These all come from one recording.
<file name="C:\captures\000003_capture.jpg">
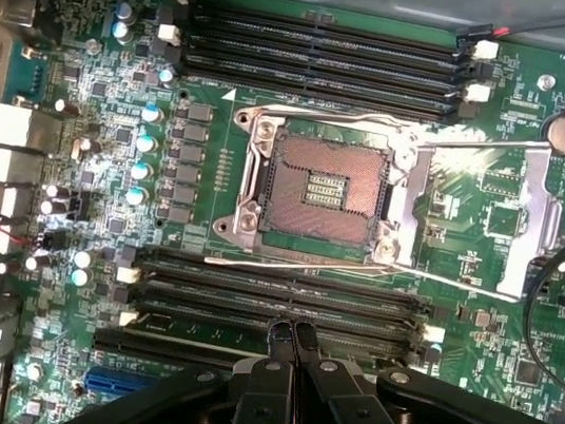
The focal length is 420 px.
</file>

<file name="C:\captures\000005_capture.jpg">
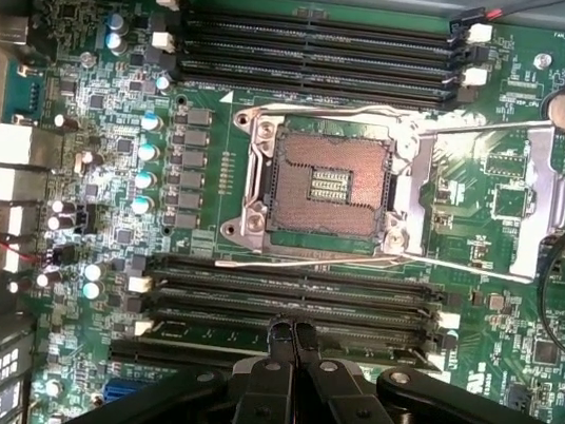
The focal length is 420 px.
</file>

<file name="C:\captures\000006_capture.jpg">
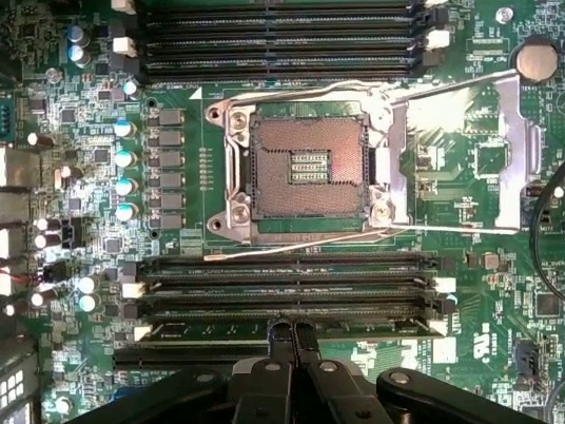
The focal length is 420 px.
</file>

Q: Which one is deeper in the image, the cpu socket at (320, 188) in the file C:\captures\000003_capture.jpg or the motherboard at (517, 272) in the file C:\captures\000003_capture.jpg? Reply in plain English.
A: Looks like the cpu socket.
